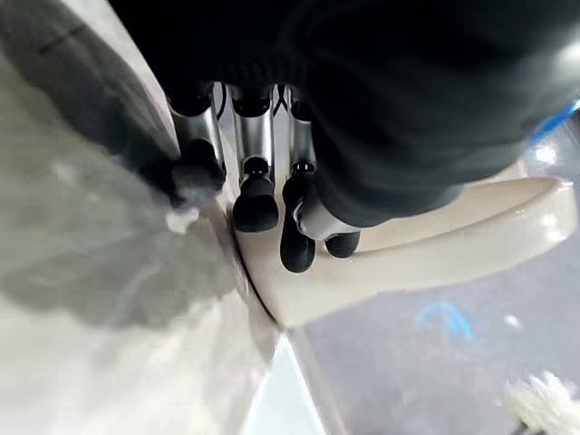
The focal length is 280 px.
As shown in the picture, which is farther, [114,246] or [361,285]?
[361,285]

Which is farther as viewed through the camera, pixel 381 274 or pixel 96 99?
pixel 381 274

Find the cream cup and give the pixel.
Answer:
(435,254)

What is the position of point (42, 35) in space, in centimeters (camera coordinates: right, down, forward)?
(-6.6, -5.1, 7.3)

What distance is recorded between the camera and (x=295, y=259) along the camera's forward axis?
14.1cm

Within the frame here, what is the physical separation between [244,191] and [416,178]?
0.097 meters

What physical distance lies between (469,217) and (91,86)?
0.167 metres

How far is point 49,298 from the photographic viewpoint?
0.181 ft

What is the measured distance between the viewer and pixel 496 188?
6.01 inches

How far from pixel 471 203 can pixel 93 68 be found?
0.567 feet

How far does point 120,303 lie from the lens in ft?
0.238

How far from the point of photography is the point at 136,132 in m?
0.104

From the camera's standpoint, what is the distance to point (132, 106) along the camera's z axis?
10.8 cm

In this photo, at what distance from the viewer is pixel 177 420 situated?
2.99 inches

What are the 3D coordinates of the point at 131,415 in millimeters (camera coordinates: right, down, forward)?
(-36, 41, 63)

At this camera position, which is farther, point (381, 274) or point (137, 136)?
point (381, 274)

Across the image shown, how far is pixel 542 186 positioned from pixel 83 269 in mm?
191

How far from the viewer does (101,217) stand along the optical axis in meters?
0.074
